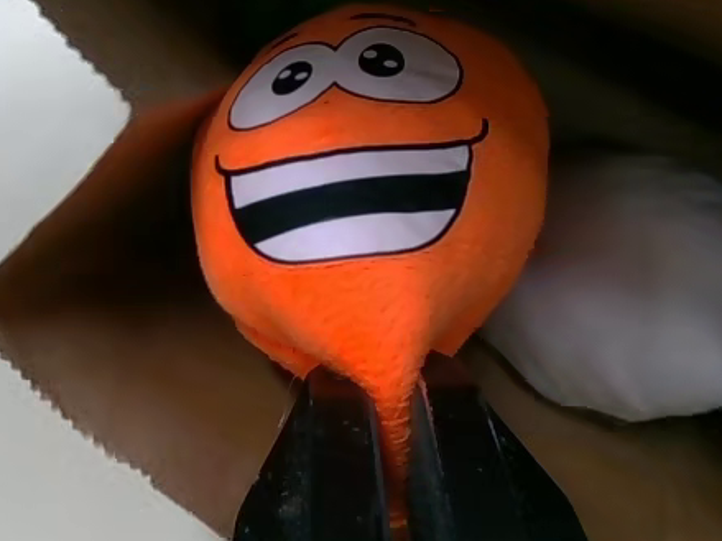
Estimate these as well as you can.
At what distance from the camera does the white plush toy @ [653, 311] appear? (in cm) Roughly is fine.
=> 14 cm
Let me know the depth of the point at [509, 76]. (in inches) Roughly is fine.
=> 5 in
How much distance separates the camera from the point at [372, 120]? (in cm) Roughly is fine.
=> 10 cm
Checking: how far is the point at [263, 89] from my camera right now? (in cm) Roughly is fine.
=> 11 cm
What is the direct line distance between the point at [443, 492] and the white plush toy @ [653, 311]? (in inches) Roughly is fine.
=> 3 in
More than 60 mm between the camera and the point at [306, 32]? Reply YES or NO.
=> YES
